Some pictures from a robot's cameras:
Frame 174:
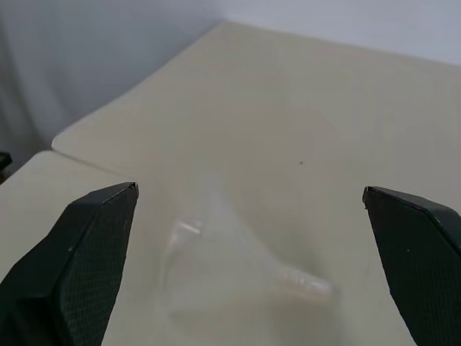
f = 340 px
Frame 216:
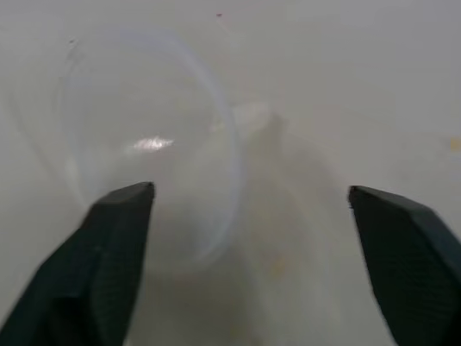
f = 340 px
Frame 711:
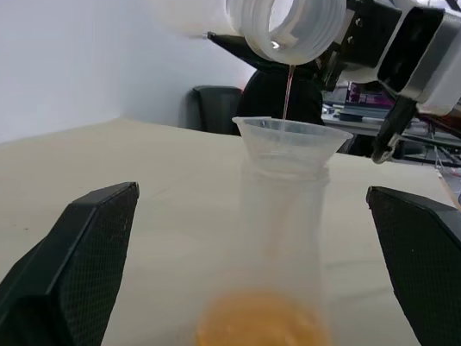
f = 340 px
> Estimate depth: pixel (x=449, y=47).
~6.5 inches
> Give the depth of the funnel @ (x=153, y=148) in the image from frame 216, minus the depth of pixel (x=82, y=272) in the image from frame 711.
2.7 inches
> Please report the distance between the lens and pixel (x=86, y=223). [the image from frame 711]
~2.7 inches
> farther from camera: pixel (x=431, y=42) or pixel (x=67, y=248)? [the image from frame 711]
pixel (x=431, y=42)
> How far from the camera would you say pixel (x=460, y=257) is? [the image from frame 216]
~2.5 inches
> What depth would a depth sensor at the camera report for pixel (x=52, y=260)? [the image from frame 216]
~2.5 inches
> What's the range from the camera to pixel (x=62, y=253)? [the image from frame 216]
~2.5 inches
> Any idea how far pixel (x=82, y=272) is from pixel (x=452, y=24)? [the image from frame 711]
~7.5 inches
